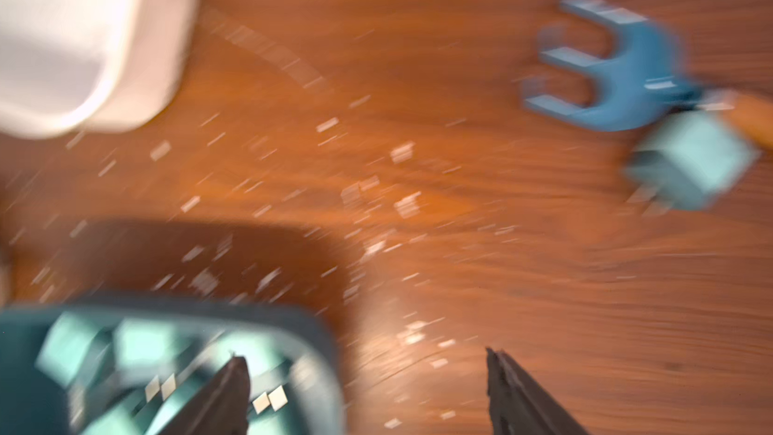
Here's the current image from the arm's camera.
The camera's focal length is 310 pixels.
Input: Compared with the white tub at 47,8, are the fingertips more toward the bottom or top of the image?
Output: bottom
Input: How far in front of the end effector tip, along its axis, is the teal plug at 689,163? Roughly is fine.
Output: 0.11 meters
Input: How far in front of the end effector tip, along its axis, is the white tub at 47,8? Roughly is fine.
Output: 0.21 meters
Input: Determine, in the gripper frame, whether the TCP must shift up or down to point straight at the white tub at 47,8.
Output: up
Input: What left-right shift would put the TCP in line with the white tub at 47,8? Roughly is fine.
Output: left by 0.24 meters
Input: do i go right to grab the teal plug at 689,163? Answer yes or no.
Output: yes
